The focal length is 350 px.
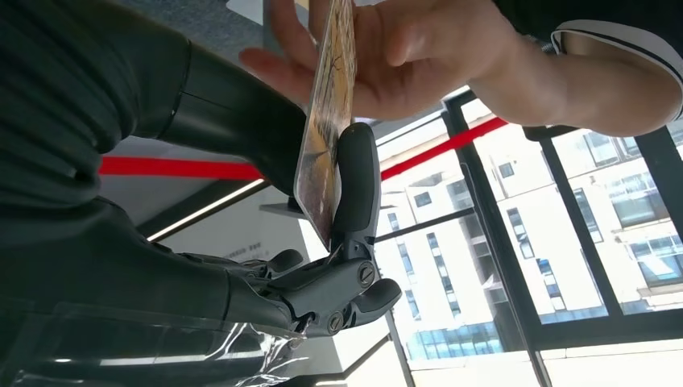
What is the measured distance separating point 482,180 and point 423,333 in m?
1.823

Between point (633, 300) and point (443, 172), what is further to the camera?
point (443, 172)

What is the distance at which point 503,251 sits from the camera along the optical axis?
3193 mm

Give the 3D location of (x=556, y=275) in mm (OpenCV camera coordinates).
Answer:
(1896, 678, 3023)

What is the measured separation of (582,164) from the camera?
9.522ft

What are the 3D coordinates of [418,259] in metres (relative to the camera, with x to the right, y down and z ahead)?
(0.878, 0.688, 3.911)

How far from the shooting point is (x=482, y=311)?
11.713 ft

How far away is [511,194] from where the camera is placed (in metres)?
3.224

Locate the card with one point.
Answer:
[325, 128]

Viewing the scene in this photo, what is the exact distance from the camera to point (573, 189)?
115.28 inches

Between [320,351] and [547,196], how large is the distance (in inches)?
96.44

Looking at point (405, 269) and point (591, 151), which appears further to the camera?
point (405, 269)

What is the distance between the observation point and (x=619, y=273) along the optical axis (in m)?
2.769

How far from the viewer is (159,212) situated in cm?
434.3

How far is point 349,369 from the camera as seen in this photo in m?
3.071

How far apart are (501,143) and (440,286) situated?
5.352 ft

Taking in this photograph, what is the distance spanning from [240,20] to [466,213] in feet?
9.289
